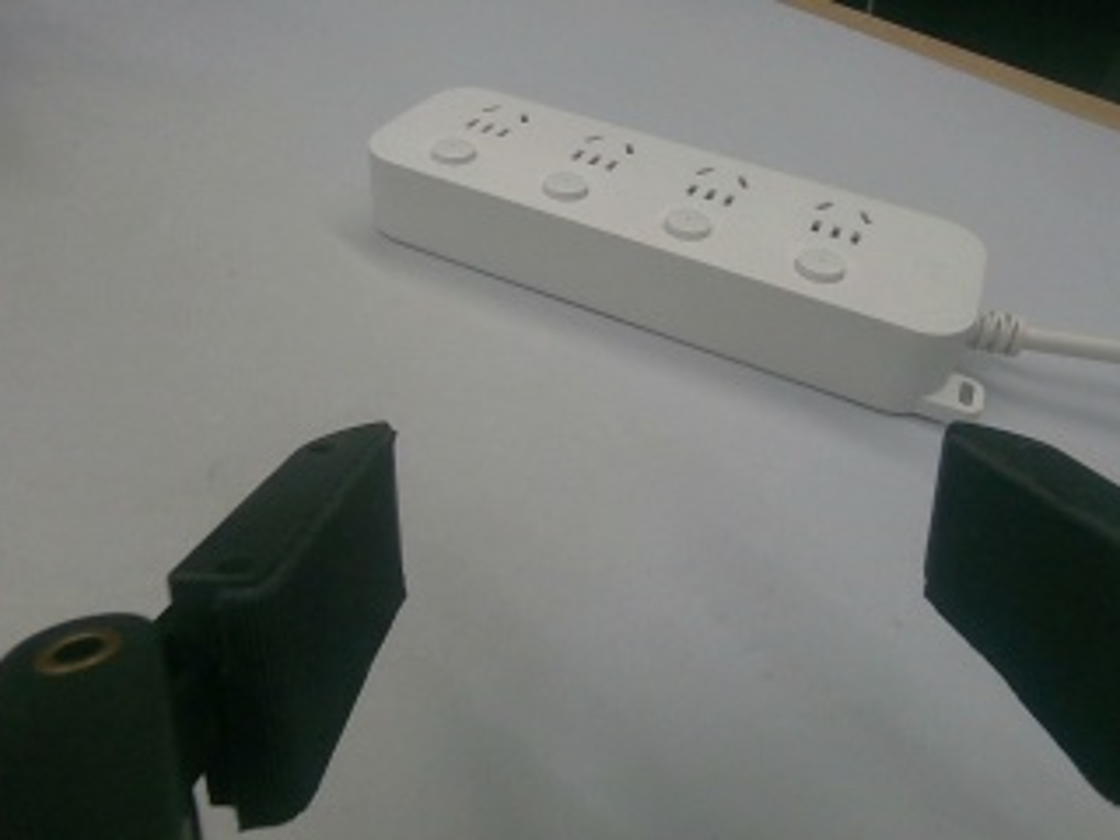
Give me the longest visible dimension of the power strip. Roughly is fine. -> About 20 cm
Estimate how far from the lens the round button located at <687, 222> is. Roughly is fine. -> About 23 cm
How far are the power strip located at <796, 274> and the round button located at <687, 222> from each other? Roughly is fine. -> About 4 cm
